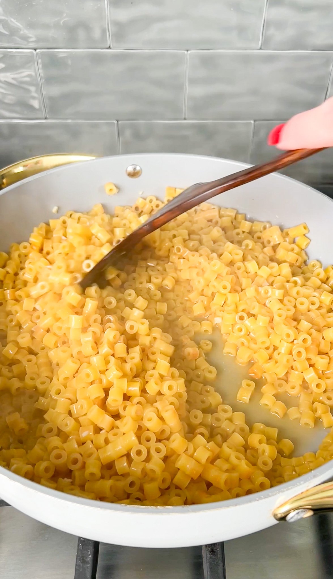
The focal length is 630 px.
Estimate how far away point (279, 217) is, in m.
0.606
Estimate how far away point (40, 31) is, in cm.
57.0
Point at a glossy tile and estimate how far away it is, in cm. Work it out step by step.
Location: (113, 84)
Edges: (42, 81), (184, 85)
Apparent size = √((184 - 42)² + (85 - 81)²) = 142 px
Actual size ≈ 13.6 cm
Depth = focal length · actual size / apparent size = 630 · 13.6 / 142 = 60.3 cm
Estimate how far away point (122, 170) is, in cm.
59.8
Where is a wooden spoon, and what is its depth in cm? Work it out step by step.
Location: (189, 202)
Edges: (80, 282), (322, 149)
Apparent size = √((322 - 80)² + (282 - 149)²) = 276 px
Actual size ≈ 23.2 cm
Depth = focal length · actual size / apparent size = 630 · 23.2 / 276 = 53.0 cm
